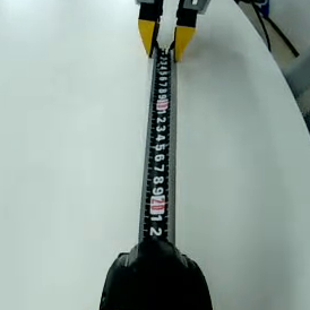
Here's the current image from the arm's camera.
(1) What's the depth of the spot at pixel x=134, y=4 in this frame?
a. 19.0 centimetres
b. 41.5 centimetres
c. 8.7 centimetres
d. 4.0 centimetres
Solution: b
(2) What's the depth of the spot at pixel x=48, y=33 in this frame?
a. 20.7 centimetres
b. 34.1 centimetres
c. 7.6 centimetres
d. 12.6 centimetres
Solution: b
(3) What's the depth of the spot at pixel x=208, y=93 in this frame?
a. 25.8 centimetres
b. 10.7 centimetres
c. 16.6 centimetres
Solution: a
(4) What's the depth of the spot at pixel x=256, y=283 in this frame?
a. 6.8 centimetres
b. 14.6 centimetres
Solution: b
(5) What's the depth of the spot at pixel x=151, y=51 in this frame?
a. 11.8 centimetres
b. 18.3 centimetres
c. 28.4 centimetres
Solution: c
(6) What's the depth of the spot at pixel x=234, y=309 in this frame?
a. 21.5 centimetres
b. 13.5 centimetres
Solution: b
